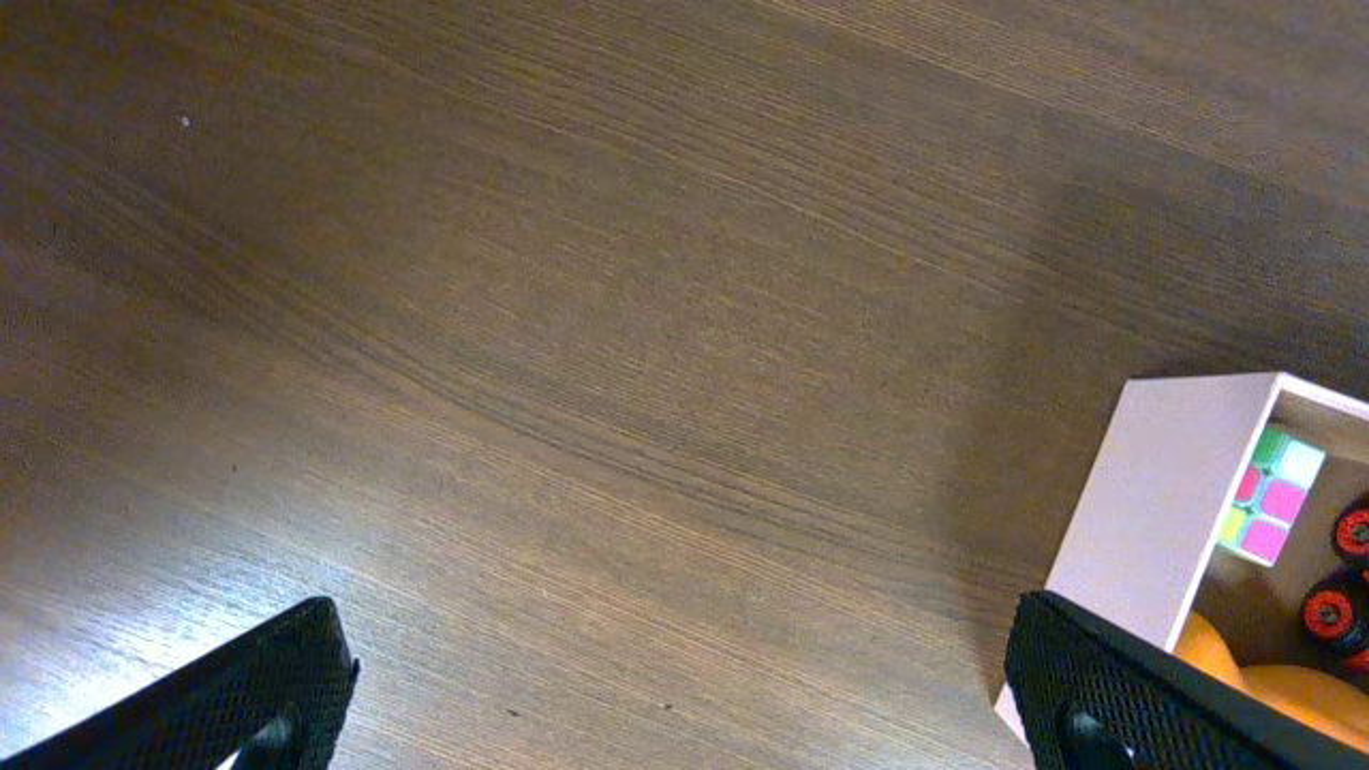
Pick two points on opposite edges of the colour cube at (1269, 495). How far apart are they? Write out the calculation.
True size ≈ 5.6 cm
Opposite edges: (1241, 554), (1297, 439)
Size in pixels = √((1297 − 1241)² + (554 − 439)²) = 128 px
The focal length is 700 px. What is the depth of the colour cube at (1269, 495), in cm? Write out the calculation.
Distance = focal length × true size / size in pixels = 700 × 5.6 / 128 = 30.6 cm
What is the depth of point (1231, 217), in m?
0.361
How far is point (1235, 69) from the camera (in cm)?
36.4
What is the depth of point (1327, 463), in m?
0.351
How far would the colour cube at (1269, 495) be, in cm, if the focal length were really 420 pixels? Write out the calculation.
Distance = focal length × true size / size in pixels = 420 × 5.6 / 128 = 18.4 cm
